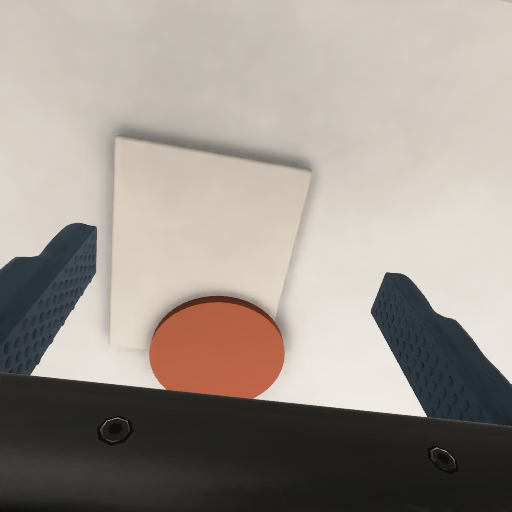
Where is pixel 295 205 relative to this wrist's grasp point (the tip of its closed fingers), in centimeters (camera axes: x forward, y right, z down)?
(5.5, 2.6, -3.3)

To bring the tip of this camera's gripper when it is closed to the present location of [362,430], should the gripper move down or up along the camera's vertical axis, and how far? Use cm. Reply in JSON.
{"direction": "down", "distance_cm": 2.2}

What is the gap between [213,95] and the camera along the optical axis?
0.188 m

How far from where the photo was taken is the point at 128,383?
268 mm

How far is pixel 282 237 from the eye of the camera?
0.216m

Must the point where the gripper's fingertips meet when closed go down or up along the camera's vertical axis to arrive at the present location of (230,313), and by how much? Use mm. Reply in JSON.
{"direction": "down", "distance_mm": 27}

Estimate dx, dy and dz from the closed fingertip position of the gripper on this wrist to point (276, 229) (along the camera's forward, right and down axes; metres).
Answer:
(0.061, 0.016, -0.021)

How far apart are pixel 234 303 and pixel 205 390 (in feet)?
0.230

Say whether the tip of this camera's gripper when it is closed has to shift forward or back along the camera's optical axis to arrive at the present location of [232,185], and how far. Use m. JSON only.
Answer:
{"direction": "forward", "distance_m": 0.048}

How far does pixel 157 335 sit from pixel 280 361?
0.078 m

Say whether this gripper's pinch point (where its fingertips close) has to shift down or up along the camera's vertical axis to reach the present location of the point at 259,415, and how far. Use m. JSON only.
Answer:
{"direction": "down", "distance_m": 0.019}

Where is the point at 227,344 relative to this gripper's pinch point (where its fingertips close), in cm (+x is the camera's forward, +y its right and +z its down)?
(8.6, -1.3, 4.8)

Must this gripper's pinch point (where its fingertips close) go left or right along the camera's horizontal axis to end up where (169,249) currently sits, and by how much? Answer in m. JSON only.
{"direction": "left", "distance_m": 0.043}

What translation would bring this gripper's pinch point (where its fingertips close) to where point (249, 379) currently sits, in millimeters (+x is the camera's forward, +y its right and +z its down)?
(100, 0, 74)

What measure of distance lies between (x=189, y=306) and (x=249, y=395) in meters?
0.080

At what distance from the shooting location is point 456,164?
0.211m

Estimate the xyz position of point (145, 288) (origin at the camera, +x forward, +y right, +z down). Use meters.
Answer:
(0.226, -0.064, 0.019)

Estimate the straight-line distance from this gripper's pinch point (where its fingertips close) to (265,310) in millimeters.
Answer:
89

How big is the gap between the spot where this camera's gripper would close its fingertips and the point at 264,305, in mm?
87

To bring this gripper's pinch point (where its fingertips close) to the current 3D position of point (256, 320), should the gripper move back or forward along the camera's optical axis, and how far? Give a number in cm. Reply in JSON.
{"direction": "forward", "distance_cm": 7.9}
